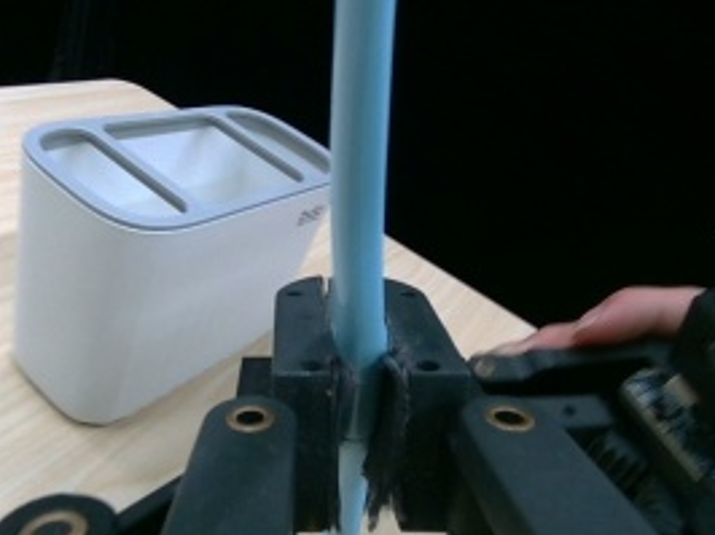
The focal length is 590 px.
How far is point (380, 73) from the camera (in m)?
0.074
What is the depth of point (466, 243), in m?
0.944
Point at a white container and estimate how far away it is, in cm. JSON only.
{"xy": [176, 197], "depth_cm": 22.1}
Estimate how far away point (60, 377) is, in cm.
24.9
